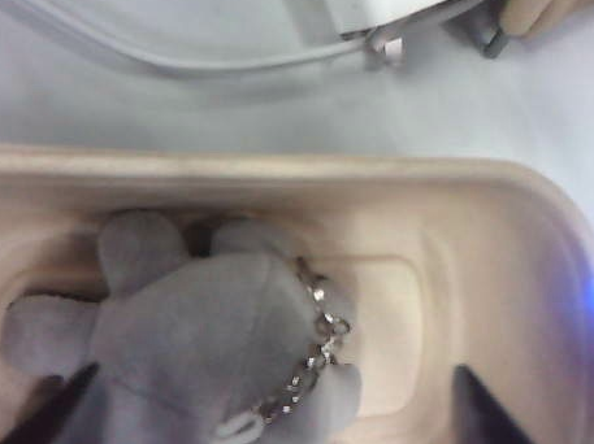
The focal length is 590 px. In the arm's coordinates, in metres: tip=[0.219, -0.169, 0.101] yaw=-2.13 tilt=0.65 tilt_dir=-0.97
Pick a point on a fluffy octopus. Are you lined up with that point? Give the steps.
Fluffy octopus: at (189, 338)
Where the gripper would land, going straight down: (251, 334)
Gap right in the image ≈ -0.012 m
Gap up in the image ≈ 0.000 m
Image right, in the arm's axes = (cos(yaw), sin(yaw)) = (cos(-2.13), sin(-2.13)) = (-0.531, -0.848)
Image up, in the arm's axes = (-sin(yaw), cos(yaw)) = (0.848, -0.531)
Move = gap right · image right + gap up · image up = -0.012 · (-0.531, -0.848) + 0.000 · (0.848, -0.531) = (0.006, 0.010) m
New position = tip + move = (0.219, -0.169) + (0.006, 0.010) = (0.225, -0.159) m
Distance to move = √(0.006² + 0.010²) = 0.012 m
Lined up (within 0.02 m)? 0.012 < 0.02, so yes
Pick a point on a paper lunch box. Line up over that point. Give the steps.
Paper lunch box: at (532, 213)
Where the gripper would land, going straight down: (251, 334)
Gap right in the image ≈ 0.077 m
Gap up in the image ≈ 0.024 m
Image right, in the arm's axes = (cos(yaw), sin(yaw)) = (cos(-2.13), sin(-2.13)) = (-0.531, -0.848)
Image up, in the arm's axes = (-sin(yaw), cos(yaw)) = (0.848, -0.531)
Move = gap right · image right + gap up · image up = 0.077 · (-0.531, -0.848) + 0.024 · (0.848, -0.531) = (-0.021, -0.078) m
New position = tip + move = (0.219, -0.169) + (-0.021, -0.078) = (0.198, -0.247) m
Distance to move = √((-0.021)² + (-0.078)²) = 0.081 m
Already lined up (within 0.02 m)? 0.081 ≥ 0.02, so no
